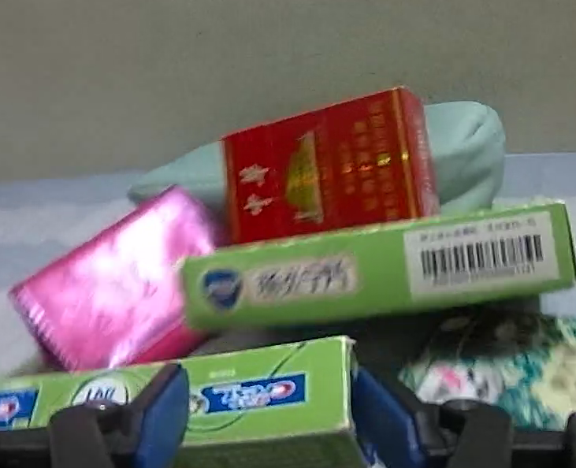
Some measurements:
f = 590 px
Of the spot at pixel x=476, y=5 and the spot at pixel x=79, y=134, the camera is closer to the spot at pixel x=476, y=5.
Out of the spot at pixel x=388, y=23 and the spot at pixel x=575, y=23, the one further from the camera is the spot at pixel x=388, y=23.
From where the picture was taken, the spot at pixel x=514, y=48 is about 0.31 metres away.
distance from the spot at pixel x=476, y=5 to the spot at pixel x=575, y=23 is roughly 0.06 metres
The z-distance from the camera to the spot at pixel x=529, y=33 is 0.31 metres.
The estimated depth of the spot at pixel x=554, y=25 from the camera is 0.30 metres.
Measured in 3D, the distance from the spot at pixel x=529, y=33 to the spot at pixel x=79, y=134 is 0.39 metres.
